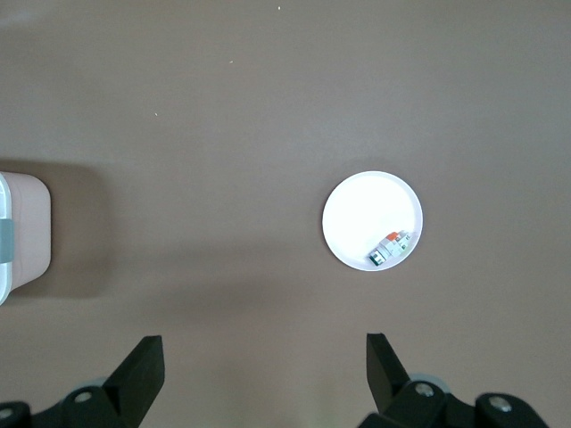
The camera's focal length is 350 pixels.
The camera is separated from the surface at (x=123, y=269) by 65.8 centimetres.
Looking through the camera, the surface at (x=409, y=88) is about 62.8 centimetres away.
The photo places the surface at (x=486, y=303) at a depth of 66.3 centimetres.
